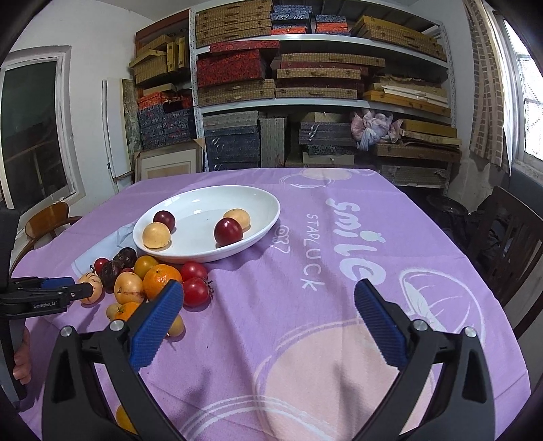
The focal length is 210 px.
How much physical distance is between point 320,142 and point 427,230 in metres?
1.10

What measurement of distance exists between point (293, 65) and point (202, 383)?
4.935ft

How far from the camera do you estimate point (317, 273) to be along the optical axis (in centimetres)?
24.8

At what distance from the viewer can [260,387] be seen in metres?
0.12

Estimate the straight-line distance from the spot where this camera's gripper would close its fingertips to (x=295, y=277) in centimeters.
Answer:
12.5

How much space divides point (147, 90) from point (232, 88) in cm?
85.3

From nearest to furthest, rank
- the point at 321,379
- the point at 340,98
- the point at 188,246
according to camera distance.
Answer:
the point at 321,379 < the point at 188,246 < the point at 340,98

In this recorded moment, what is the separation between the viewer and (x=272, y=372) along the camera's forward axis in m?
0.14

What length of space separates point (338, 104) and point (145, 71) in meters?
1.55

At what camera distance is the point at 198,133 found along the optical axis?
1.36 meters

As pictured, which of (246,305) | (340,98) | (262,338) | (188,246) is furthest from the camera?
(340,98)

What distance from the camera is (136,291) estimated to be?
19.3 centimetres

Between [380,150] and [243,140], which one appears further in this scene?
[243,140]

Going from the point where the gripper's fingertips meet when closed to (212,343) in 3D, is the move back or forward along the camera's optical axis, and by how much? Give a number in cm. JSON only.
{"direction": "forward", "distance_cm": 4.2}

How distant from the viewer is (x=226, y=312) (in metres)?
0.20

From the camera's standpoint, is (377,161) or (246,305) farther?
(377,161)

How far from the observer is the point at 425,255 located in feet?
0.83

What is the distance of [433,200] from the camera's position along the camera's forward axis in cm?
111.0

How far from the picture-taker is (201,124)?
133.0cm

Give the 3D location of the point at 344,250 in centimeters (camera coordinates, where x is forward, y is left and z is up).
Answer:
(28.5, -11.0, -3.9)

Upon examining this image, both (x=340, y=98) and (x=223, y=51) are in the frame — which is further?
(x=340, y=98)

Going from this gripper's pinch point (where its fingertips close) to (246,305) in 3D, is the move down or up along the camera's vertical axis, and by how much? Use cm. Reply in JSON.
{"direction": "down", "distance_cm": 5.1}

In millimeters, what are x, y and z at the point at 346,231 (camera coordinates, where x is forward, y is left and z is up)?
(330, -130, -14)

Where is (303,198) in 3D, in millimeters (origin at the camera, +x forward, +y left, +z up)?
(445, -77, 53)

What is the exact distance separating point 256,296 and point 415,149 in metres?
1.39

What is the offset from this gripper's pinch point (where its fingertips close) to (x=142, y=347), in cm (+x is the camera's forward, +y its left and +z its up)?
(-7.0, 5.0, -1.2)

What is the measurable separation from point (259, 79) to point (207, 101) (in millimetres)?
390
